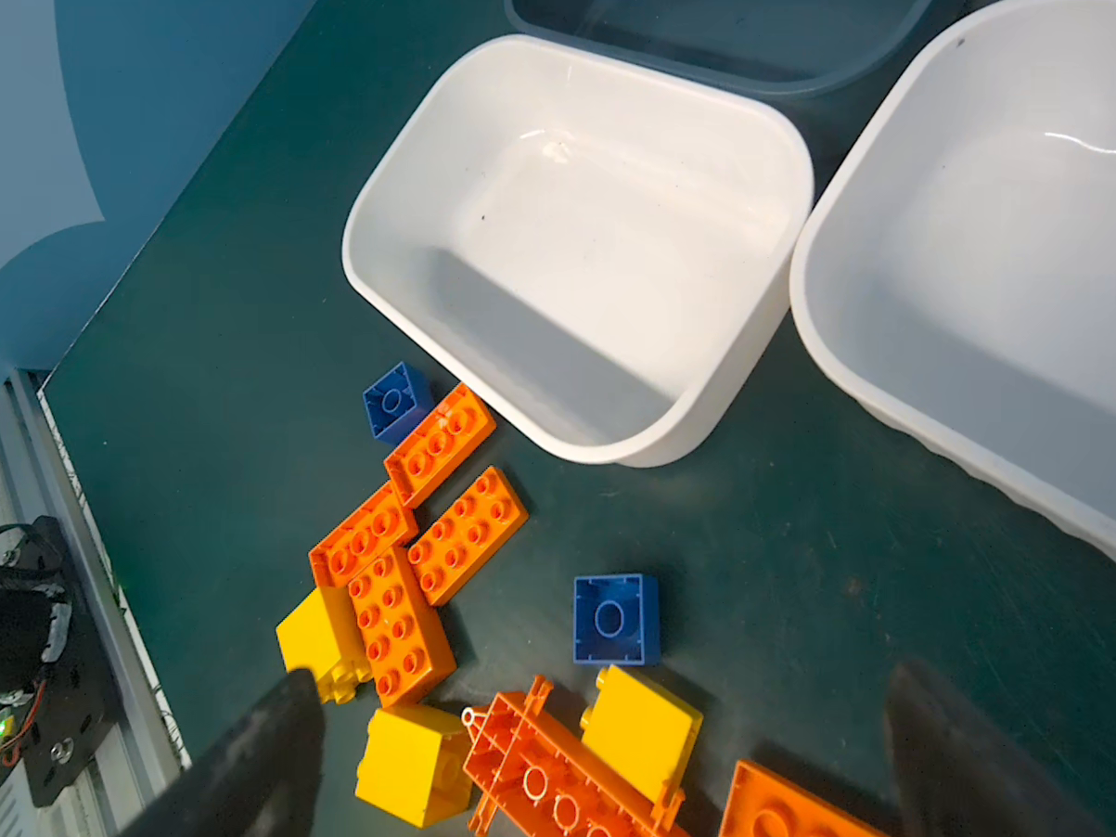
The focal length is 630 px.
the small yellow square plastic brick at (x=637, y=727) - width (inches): 1.6
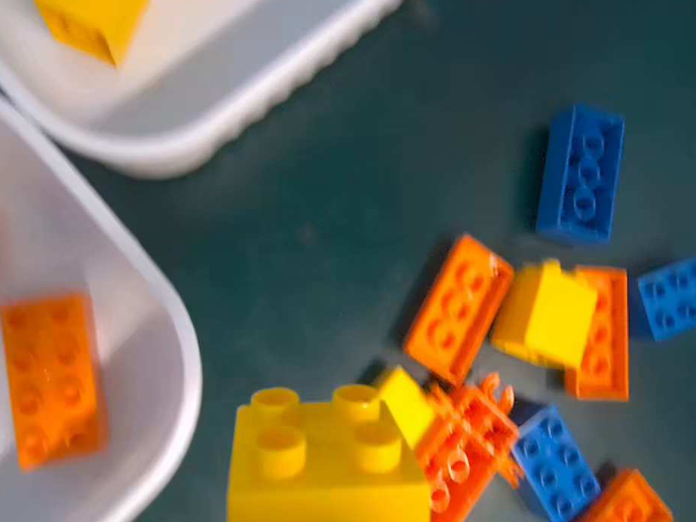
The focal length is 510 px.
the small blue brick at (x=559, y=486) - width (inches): 1.4
